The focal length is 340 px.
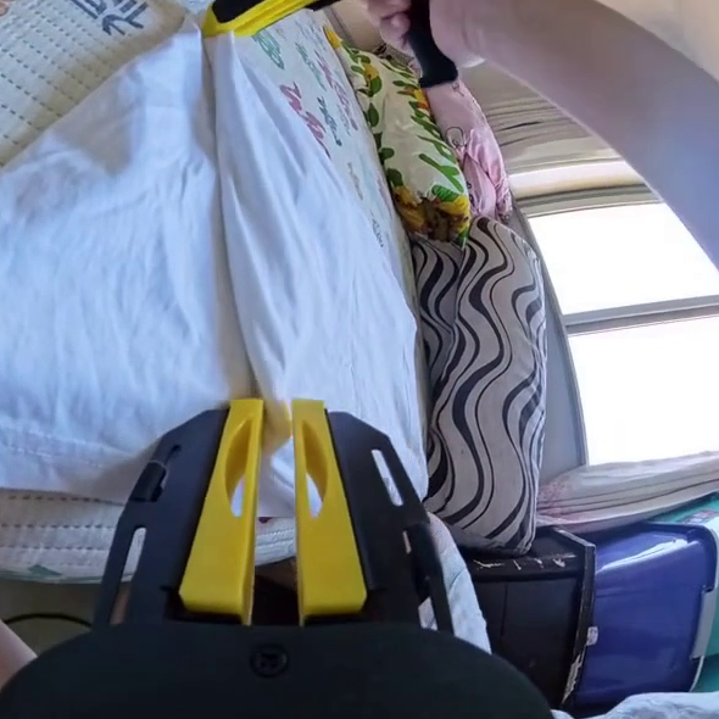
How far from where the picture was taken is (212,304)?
6.25 inches

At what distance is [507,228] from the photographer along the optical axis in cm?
124.3

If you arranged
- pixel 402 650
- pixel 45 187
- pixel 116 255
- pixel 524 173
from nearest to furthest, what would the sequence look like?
pixel 402 650
pixel 45 187
pixel 116 255
pixel 524 173

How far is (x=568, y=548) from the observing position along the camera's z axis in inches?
25.97

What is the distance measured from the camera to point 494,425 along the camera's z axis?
81.8 cm

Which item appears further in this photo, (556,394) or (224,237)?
(556,394)

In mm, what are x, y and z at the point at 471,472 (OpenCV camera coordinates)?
(268, 253, 762)

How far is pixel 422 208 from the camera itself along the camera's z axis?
1295mm

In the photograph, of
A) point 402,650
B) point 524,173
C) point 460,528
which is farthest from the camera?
point 524,173

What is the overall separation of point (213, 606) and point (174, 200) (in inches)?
6.35

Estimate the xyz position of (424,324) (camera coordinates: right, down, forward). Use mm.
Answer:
(237, -126, 1243)

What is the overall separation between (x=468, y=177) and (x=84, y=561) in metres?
1.65

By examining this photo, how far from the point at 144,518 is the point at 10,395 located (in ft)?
0.17

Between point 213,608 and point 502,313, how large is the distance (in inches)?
41.49

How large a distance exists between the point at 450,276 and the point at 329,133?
879 millimetres

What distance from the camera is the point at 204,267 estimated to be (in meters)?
0.16

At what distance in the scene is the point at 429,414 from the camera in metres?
0.96

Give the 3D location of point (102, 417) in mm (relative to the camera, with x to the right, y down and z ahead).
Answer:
(-85, 18, 91)

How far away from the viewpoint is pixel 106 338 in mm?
96

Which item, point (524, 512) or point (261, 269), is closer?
point (261, 269)

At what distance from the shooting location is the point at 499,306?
995 mm

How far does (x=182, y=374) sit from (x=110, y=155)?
9.5cm
